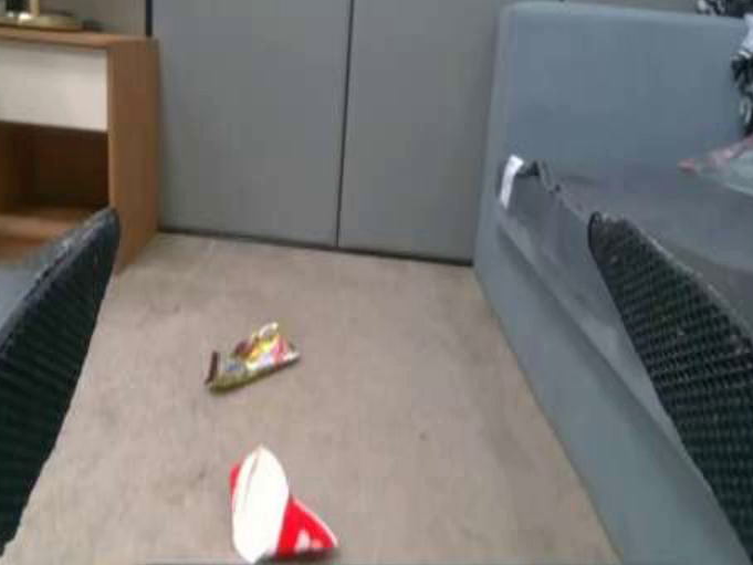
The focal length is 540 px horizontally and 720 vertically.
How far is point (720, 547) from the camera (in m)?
0.507
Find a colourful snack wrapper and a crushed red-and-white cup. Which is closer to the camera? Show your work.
Colourful snack wrapper: at (252, 356), depth ≈ 97.8 cm
Crushed red-and-white cup: at (275, 505), depth ≈ 60.9 cm
Depths: 60.9 < 97.8
Closer to the camera: crushed red-and-white cup
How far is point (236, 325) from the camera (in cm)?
109.9
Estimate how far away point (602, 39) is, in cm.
121.8
